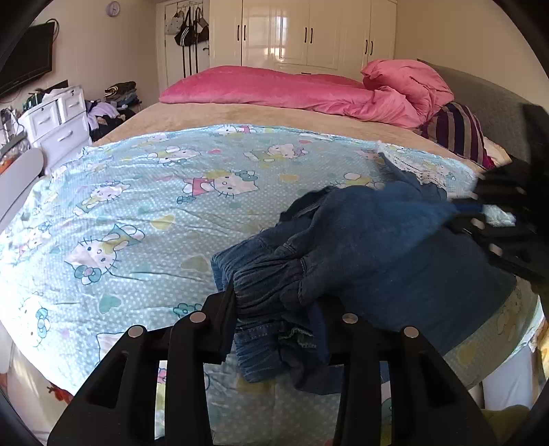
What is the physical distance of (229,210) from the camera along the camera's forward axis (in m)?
0.280

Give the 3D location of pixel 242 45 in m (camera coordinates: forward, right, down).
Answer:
(1.798, -0.357, -2.141)

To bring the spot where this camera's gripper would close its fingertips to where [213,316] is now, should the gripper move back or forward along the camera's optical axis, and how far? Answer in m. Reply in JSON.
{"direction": "back", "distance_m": 0.052}

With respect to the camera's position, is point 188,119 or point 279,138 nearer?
point 279,138

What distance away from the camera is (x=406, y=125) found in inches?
31.27

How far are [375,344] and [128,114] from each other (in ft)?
7.061

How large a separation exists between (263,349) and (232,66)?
1429 millimetres

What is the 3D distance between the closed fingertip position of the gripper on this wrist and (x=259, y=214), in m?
0.156

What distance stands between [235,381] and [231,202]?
226mm

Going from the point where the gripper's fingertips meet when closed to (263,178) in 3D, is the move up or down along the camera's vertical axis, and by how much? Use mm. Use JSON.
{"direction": "up", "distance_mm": 112}

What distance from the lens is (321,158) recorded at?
415mm

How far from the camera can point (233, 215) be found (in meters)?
0.274

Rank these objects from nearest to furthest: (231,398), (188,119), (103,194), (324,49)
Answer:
(231,398) < (103,194) < (188,119) < (324,49)

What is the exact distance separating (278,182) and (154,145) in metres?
0.365

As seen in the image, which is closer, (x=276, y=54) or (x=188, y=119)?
(x=188, y=119)

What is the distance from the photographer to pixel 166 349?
2.43 inches

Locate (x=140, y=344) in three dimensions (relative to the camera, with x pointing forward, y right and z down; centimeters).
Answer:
(5.5, -4.7, 4.3)

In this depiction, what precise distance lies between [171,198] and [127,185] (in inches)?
4.80

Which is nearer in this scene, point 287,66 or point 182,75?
point 287,66

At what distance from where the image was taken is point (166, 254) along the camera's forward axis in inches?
8.45

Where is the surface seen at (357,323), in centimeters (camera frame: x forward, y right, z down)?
(7.2, 3.4, 3.9)

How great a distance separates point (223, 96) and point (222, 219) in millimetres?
885

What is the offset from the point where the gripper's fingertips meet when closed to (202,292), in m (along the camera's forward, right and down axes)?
(0.055, -0.067, 0.028)

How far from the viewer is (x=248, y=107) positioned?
0.780 m

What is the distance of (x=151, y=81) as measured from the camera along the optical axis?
2149 mm

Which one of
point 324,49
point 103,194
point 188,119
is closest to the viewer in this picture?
point 103,194

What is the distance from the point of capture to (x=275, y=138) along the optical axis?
49.1 centimetres
